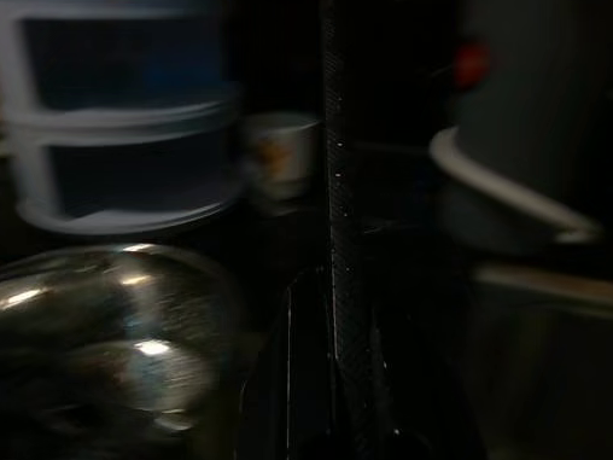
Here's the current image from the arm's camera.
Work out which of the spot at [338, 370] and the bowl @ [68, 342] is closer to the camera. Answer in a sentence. In this photo, of the spot at [338, 370] and the bowl @ [68, 342], the one closer to the camera is the spot at [338, 370].
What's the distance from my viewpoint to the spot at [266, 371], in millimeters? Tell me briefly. The spot at [266, 371] sits 77mm from the camera.
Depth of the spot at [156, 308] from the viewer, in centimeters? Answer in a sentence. In this image, the depth of the spot at [156, 308] is roughly 25.1cm.
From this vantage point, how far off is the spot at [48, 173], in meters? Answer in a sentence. The distance between the lens and the spot at [48, 173] is 0.427m.
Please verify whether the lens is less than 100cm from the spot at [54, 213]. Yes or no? yes
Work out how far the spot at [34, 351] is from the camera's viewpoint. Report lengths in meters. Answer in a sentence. The spot at [34, 351] has a depth from the camera of 0.239m.
